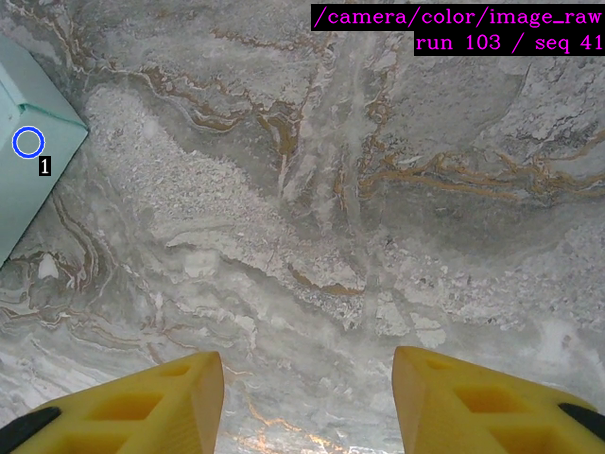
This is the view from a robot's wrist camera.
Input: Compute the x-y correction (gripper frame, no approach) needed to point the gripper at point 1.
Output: 17.2 centimeters left, 2.3 centimeters up
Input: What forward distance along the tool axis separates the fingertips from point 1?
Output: 16.0 centimeters
